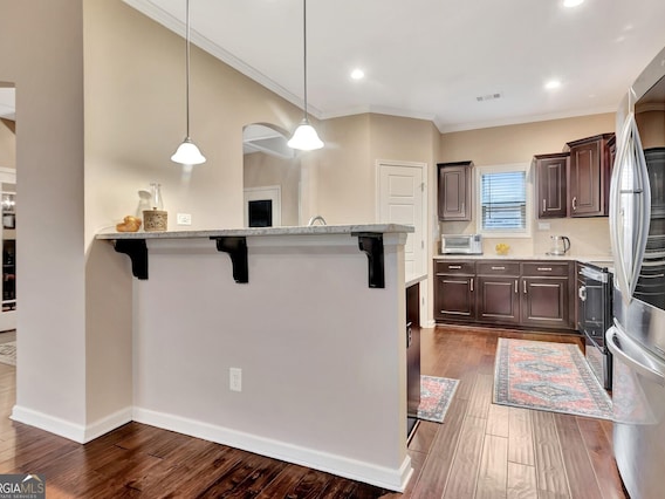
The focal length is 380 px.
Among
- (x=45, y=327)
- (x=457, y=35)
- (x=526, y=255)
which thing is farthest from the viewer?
(x=526, y=255)

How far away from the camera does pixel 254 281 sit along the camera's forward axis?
214 centimetres

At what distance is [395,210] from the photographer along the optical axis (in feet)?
16.6

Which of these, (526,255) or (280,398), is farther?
(526,255)

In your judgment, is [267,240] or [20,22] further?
[20,22]

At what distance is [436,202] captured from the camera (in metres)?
5.43

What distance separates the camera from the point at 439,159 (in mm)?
5650

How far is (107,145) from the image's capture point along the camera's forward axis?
7.94 ft

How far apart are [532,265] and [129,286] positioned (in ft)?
14.4

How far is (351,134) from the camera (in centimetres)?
499

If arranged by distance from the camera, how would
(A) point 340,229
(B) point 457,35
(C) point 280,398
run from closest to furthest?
1. (A) point 340,229
2. (C) point 280,398
3. (B) point 457,35

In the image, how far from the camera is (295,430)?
79.5 inches

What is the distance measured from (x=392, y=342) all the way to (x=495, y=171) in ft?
14.9

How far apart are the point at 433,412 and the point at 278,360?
3.99 feet

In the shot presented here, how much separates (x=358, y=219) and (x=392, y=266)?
3252 mm

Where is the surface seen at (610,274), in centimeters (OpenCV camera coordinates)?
(224, 20, 298)

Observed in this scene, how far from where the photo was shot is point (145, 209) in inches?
106

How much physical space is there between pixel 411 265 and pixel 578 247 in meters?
2.28

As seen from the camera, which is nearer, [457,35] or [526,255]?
[457,35]

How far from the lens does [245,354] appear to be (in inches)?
85.4

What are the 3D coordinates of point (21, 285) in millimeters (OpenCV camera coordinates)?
(-2056, 236, 2583)

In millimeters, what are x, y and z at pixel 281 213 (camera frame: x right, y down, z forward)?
(-887, -628, 6688)

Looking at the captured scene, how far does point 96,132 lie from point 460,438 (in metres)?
2.86
